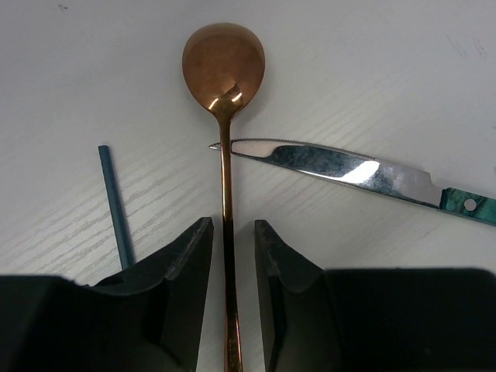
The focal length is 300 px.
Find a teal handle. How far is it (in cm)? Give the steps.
Location: (453, 198)
Opposite edges: (466, 217), (473, 194)
Span in pixels = sqrt((473 - 466)^2 + (217 - 194)^2) = 24 px
Physical span: about 1.2 cm
Distance = focal length * physical span / span in pixels = 300 * 1.2 / 24 = 15.0 cm
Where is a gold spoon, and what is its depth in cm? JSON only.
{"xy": [222, 54], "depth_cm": 13.5}
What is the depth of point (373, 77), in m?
0.15
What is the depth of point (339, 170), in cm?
14.9
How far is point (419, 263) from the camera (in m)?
0.15
